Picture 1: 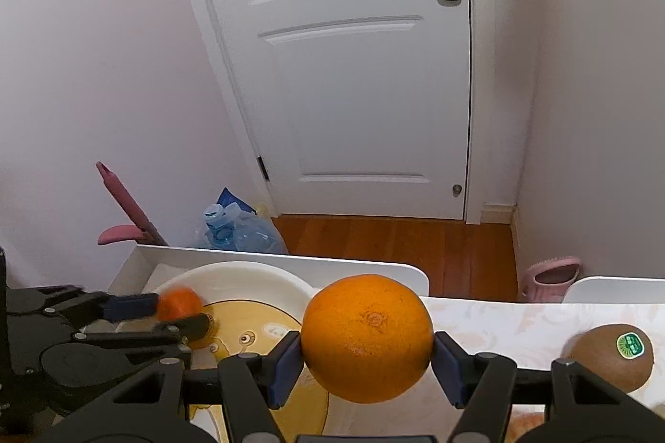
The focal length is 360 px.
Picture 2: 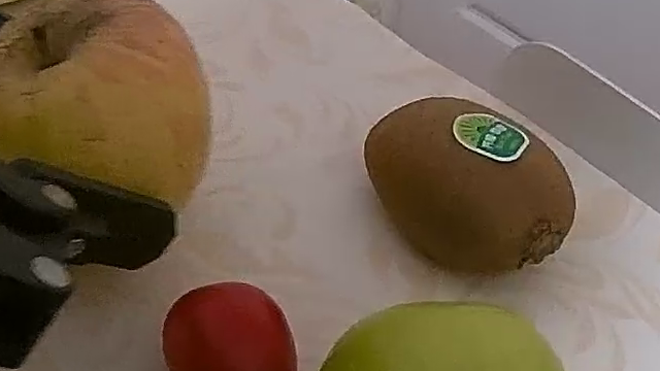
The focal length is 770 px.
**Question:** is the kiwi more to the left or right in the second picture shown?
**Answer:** right

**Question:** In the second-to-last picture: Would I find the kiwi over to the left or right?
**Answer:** right

